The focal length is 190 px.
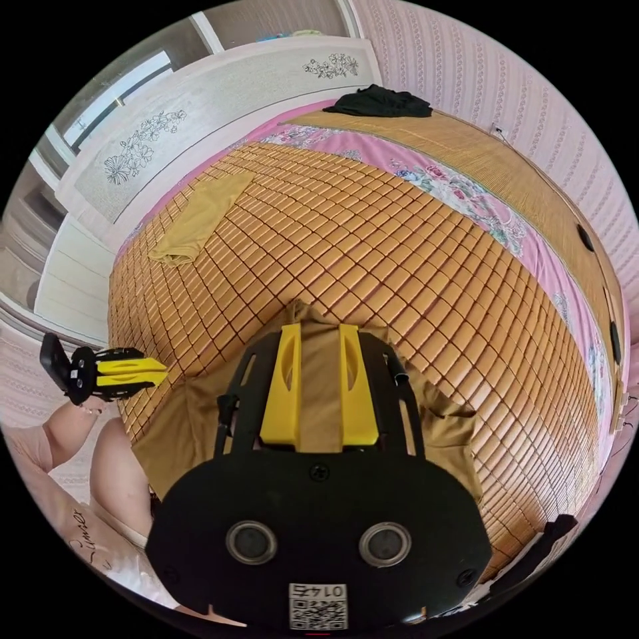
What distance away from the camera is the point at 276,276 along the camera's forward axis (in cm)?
26.5

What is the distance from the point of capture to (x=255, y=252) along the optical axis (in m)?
0.286

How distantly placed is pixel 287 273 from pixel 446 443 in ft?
1.004

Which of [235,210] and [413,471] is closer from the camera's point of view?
[413,471]

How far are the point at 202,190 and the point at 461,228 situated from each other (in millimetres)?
673

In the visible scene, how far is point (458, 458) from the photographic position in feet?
0.498

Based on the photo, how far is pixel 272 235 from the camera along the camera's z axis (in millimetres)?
290

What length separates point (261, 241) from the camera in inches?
11.48

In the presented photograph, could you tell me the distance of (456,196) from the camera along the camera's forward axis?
9.86 inches

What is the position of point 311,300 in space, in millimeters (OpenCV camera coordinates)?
(-13, -34, 243)

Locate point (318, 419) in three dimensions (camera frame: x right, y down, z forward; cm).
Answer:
(-0.3, 10.8, 20.2)

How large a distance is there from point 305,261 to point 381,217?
0.471ft

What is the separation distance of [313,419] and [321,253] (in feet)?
0.731

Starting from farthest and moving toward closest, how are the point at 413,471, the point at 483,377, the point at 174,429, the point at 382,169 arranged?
the point at 382,169
the point at 174,429
the point at 483,377
the point at 413,471

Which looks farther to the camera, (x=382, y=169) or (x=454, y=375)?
(x=382, y=169)

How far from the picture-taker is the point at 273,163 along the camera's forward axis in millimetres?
383

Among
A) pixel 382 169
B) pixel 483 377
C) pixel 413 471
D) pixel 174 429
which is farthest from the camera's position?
pixel 382 169

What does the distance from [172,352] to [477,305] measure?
482 mm

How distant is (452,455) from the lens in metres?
0.156

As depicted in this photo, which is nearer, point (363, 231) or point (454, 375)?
point (454, 375)

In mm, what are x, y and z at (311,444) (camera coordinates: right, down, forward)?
(-11, 139, 194)

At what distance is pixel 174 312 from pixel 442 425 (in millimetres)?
460

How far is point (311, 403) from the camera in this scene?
208mm
